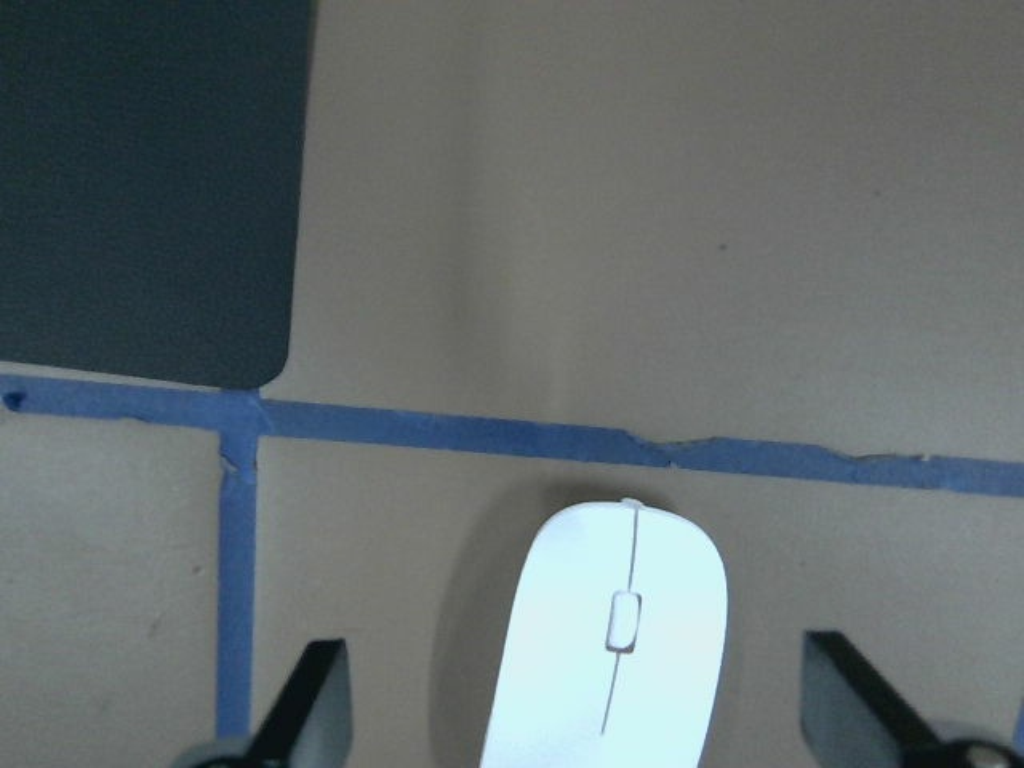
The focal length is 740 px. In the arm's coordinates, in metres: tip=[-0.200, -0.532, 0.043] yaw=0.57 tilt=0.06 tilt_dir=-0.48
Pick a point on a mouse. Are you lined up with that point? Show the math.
Mouse: pixel (613, 652)
Going straight down, the gripper lands at: (557, 588)
Error right in the picture ≈ 0.014 m
Error up in the picture ≈ -0.017 m
Picture right, in the arm's axes = (cos(yaw), sin(yaw)) = (cos(0.57), sin(0.57)) = (0.842, 0.540)
Picture up, in the arm's axes = (-sin(yaw), cos(yaw)) = (-0.540, 0.842)
Move = error right * picture right + error up * picture up = 0.014 * (0.842, 0.540) + (-0.017) * (-0.540, 0.842) = (0.021, -0.007) m
Goal = tip + move = (-0.200, -0.532) + (0.021, -0.007) = (-0.179, -0.539) m
Length of the move = sqrt(0.021^2 + (-0.007)^2) = 0.022 m
Lined up (within 0.02 m)? 0.022 >= 0.02, so no
